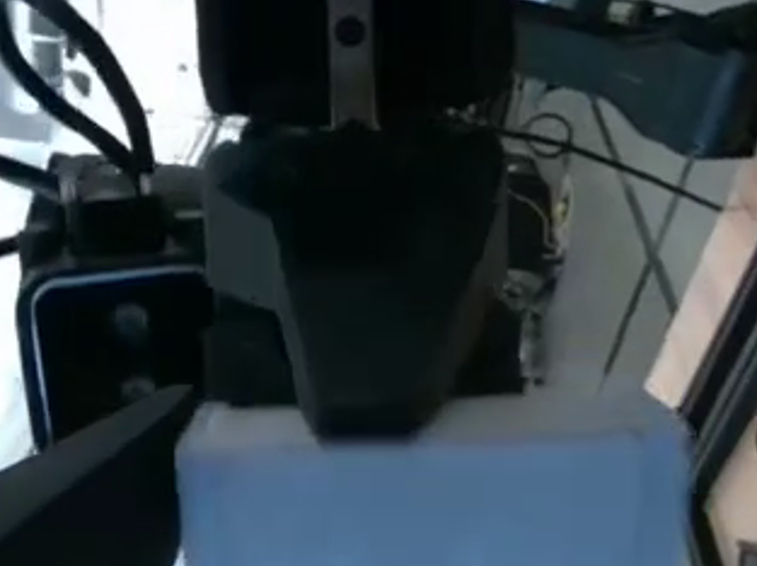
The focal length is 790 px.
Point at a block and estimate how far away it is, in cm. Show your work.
Position in the image: (431, 547)
Edge pixels: (184, 560), (685, 537)
Size in pixels = √((685 - 184)² + (560 - 537)²) = 502 px
True size ≈ 5.9 cm
Distance from the camera = focal length · true size / size in pixels = 790 · 5.9 / 502 = 9.3 cm
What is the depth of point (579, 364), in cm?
374.5
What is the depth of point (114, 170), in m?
0.238
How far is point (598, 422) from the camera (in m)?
0.092
